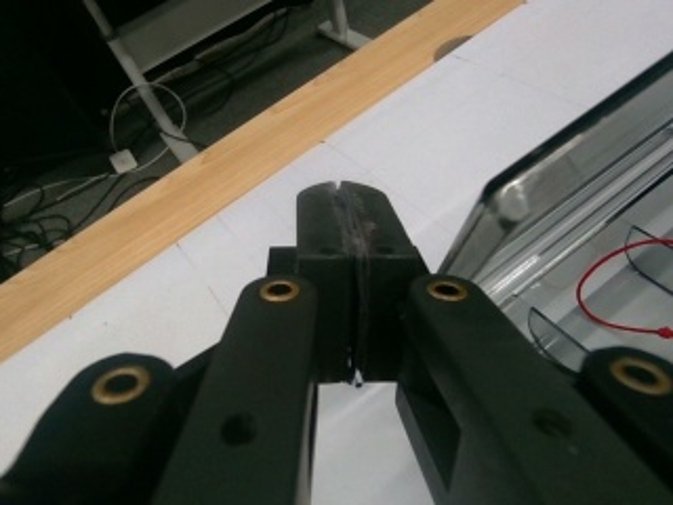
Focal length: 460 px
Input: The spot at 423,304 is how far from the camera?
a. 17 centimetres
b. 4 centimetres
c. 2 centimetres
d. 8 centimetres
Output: d.
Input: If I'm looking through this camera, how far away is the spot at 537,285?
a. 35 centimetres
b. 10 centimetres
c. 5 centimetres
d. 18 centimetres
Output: d.
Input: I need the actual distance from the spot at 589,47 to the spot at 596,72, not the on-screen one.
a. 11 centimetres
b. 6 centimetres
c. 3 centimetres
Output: c.
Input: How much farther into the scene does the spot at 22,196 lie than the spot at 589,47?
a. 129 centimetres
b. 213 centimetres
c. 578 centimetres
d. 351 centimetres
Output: a.
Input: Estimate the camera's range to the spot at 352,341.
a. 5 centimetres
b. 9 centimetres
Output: b.
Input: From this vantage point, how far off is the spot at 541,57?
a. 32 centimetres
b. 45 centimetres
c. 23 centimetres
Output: a.
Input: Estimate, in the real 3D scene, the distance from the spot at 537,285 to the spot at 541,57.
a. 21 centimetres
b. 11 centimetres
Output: a.
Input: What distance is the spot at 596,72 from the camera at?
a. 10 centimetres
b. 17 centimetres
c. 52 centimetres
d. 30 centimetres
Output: d.
